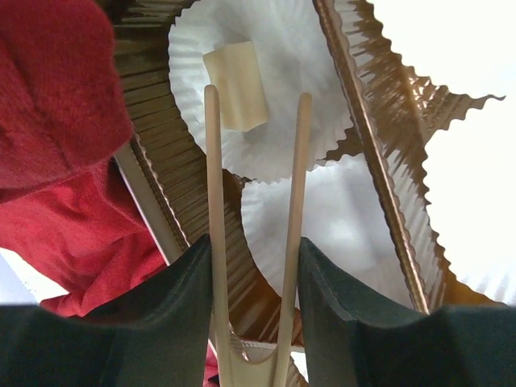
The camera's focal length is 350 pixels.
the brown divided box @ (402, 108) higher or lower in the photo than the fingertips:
higher
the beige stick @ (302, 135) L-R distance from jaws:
0.7 in to the right
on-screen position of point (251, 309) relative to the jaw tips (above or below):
below
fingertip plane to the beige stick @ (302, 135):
0.9 in
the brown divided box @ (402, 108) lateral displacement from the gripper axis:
1.9 in to the right
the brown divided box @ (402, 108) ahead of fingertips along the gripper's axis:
0.6 in
